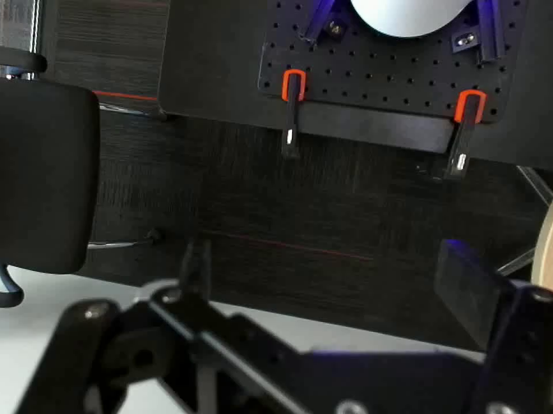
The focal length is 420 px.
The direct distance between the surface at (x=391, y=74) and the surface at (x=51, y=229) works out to 0.877 metres.
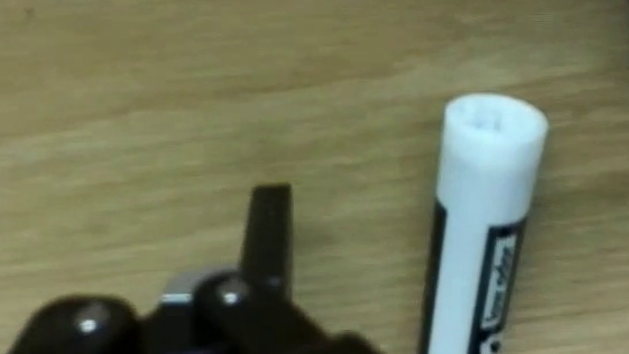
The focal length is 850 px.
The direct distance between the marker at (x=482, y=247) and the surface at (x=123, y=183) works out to 0.068 metres.
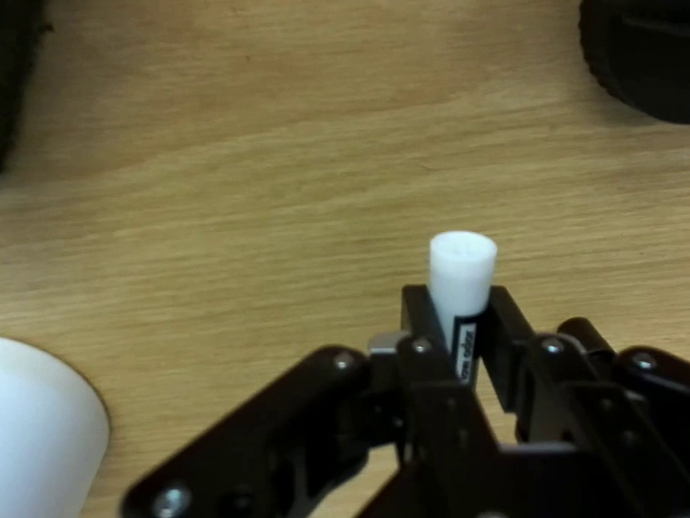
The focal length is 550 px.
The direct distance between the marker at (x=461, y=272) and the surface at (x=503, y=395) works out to 0.034 metres.
